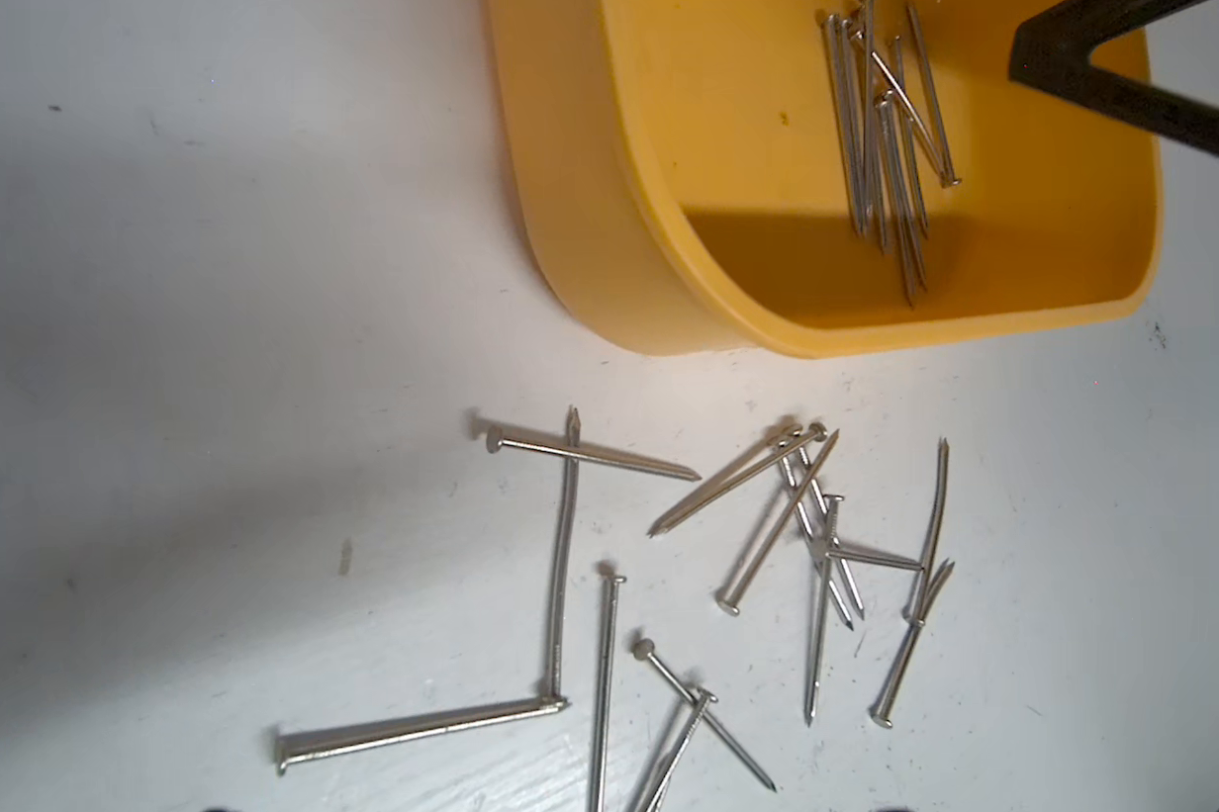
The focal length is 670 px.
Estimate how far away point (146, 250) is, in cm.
13.7
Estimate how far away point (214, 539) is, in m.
0.14
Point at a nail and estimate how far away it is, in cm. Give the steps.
Location: (309, 745)
Opposite edges: (275, 756), (527, 699)
Apparent size = √((527 − 275)² + (756 − 699)²) = 258 px
Real size ≈ 6.1 cm
Depth = focal length × real size ÷ apparent size = 670 × 6.1 ÷ 258 = 15.8 cm
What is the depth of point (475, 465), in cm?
17.1
